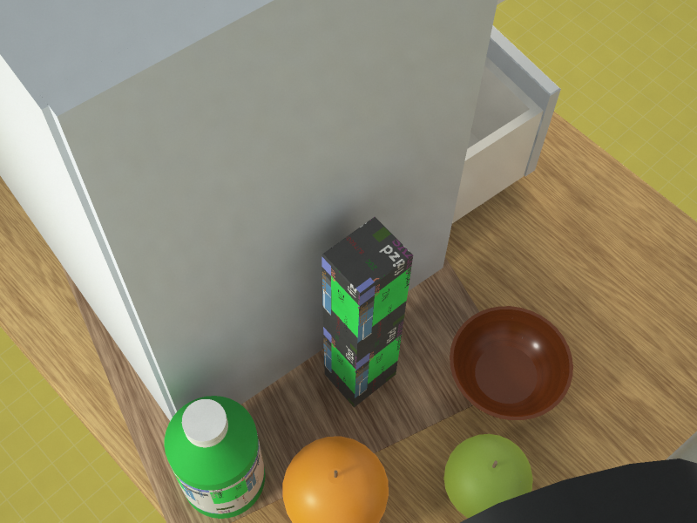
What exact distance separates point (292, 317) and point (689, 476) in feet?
1.443

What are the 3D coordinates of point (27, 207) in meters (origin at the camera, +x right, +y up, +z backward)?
(-0.276, 0.046, -0.838)

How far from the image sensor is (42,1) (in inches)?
17.61

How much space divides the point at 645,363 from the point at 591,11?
4.882ft

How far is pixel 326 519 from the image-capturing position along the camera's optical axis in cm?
70.0

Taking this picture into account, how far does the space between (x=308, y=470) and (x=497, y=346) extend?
0.212 m

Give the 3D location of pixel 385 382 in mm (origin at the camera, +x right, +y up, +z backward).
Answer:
(31, -101, -815)

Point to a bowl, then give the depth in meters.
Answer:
[511, 363], 0.823 meters

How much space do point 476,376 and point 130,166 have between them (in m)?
0.428

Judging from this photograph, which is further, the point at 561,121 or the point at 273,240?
the point at 561,121

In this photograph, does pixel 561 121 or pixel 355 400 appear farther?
pixel 561 121

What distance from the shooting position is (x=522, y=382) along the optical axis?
32.09 inches

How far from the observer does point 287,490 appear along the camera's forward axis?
719 mm

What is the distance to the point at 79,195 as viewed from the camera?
47.8cm

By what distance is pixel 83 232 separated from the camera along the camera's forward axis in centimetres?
55.3

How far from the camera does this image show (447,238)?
2.699ft

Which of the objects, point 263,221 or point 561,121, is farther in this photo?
point 561,121

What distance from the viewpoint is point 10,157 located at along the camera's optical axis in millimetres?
692
